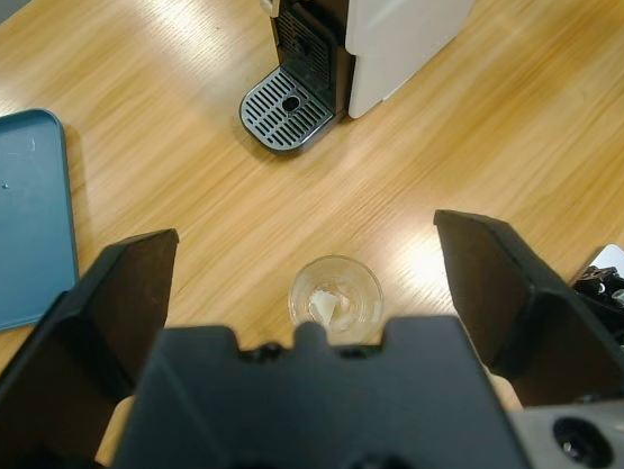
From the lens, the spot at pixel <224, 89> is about 392 millimetres away.
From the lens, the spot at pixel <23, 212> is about 354 millimetres away.
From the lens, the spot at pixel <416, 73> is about 397 millimetres away.
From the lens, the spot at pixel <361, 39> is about 262 millimetres away.
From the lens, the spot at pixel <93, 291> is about 77 millimetres away.
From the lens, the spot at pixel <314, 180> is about 365 millimetres away.
